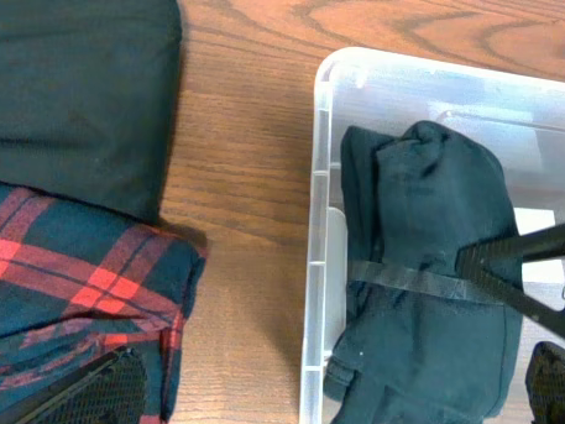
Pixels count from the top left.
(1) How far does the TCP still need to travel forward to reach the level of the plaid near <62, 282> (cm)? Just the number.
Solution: 14.0
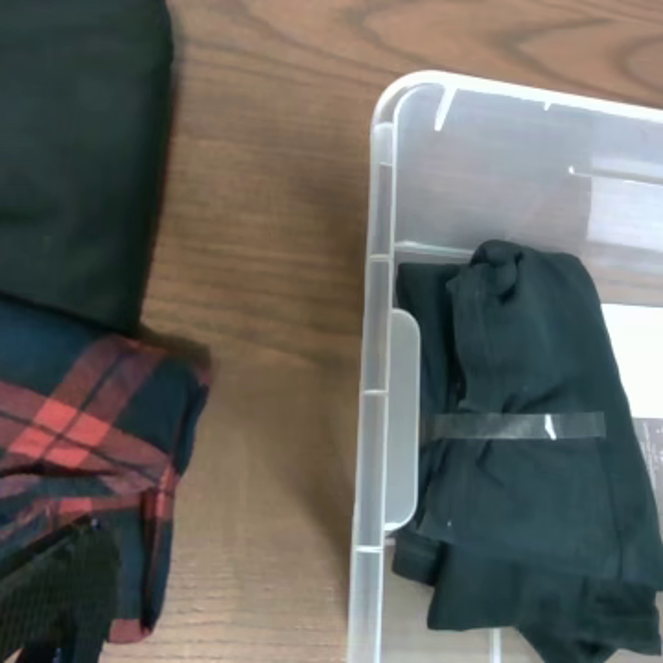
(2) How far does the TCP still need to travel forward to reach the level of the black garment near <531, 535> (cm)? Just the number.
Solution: 14.6
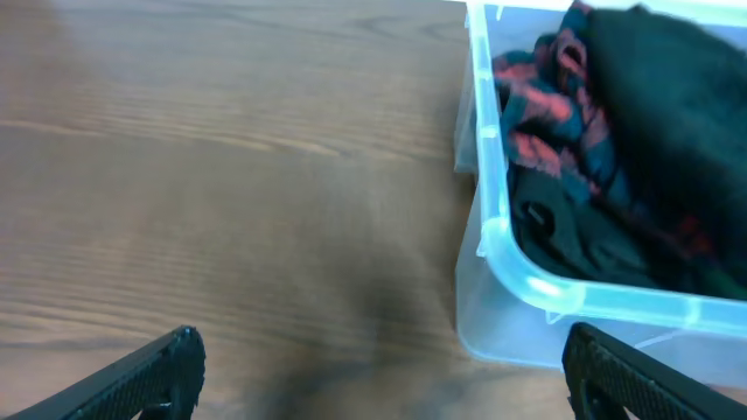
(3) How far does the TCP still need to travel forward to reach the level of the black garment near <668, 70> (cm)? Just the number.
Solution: 14.1
